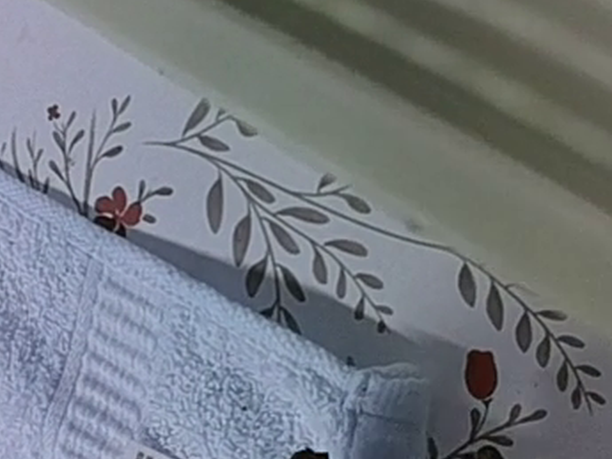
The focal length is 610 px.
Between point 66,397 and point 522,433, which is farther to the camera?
point 66,397

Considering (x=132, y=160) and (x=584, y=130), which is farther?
(x=132, y=160)

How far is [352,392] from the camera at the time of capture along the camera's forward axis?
116 mm

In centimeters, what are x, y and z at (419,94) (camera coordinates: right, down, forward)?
(2.2, -2.6, 11.3)

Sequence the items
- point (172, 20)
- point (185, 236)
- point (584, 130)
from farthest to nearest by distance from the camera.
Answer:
1. point (185, 236)
2. point (584, 130)
3. point (172, 20)

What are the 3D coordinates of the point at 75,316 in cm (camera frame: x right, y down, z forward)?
(-5.5, 2.1, 13.6)

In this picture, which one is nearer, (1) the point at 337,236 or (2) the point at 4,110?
(1) the point at 337,236

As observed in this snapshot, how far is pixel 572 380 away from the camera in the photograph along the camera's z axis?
105 mm

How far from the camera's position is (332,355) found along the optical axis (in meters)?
0.118

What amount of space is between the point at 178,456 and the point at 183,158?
66mm

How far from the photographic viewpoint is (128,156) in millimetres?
133

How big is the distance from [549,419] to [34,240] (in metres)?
0.123

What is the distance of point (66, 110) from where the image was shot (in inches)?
5.48

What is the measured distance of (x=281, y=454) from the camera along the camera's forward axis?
120 millimetres

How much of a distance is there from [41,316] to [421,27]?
111 mm

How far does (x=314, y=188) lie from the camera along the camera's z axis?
0.394 ft

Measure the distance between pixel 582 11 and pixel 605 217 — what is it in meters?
0.041

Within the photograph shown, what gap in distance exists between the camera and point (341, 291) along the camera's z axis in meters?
0.118

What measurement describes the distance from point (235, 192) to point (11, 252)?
0.213 feet

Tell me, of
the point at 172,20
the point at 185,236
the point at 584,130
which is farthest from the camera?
the point at 185,236

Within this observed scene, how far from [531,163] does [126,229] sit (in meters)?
0.087

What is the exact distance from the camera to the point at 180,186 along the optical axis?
129 mm

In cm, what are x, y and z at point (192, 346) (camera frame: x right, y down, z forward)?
(-2.4, 2.5, 12.7)
